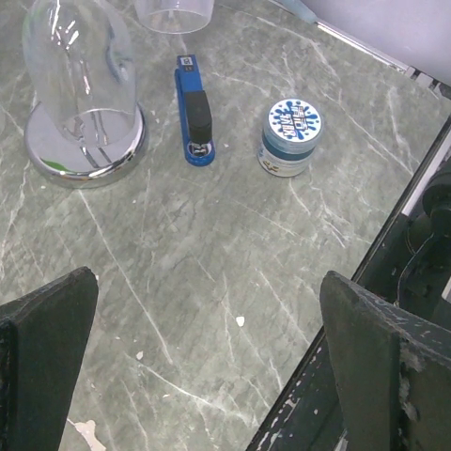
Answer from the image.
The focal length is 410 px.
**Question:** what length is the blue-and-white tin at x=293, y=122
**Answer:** 8.9 centimeters

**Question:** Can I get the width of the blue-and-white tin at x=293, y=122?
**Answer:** 6.2 centimeters

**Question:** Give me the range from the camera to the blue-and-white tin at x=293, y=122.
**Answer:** 44.3 centimeters

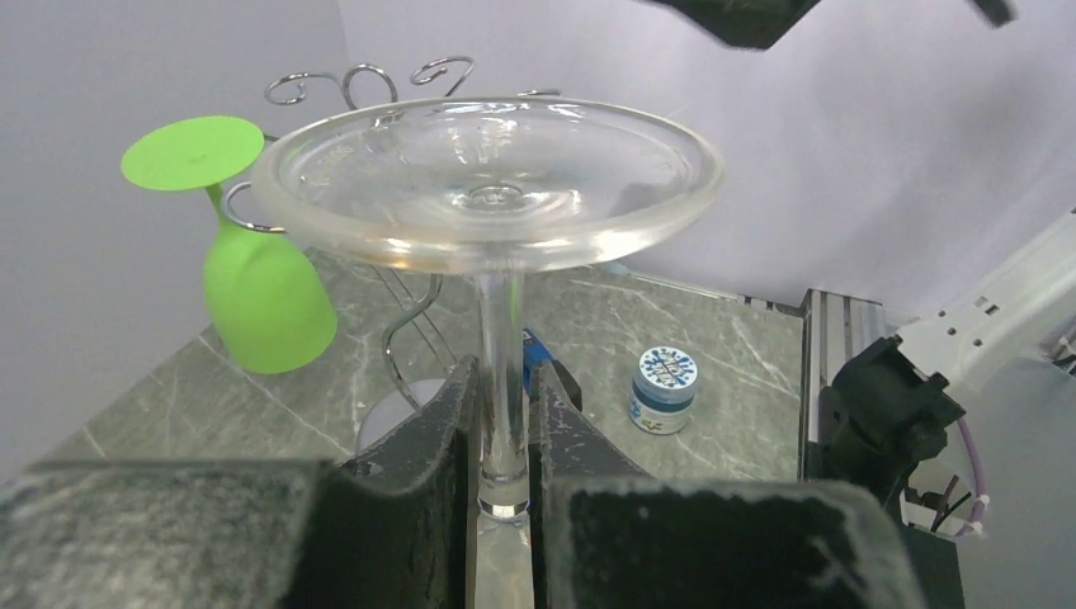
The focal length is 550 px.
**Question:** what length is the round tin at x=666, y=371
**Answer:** 9.1 centimeters

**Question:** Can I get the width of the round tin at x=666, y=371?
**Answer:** 6.0 centimeters

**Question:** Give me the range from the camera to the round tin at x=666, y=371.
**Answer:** 54.4 centimeters

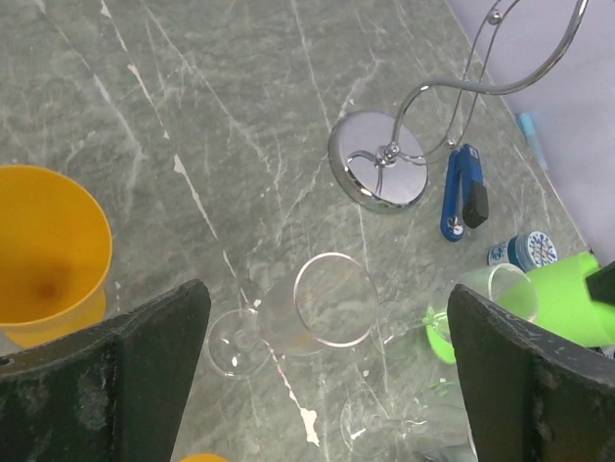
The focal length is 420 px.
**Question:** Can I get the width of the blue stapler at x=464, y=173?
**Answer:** 6.3 centimeters

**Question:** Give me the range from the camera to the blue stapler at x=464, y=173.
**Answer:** 59.7 centimeters

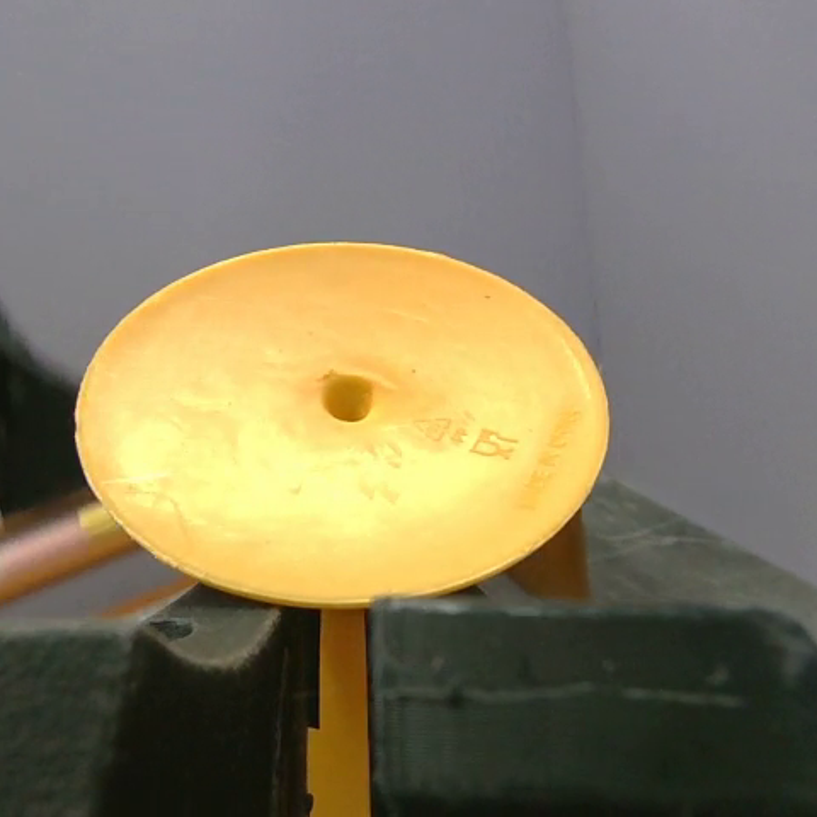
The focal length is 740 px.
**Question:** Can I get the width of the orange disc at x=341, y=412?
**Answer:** 7.3 centimeters

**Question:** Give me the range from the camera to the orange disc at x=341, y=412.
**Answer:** 11.2 centimeters

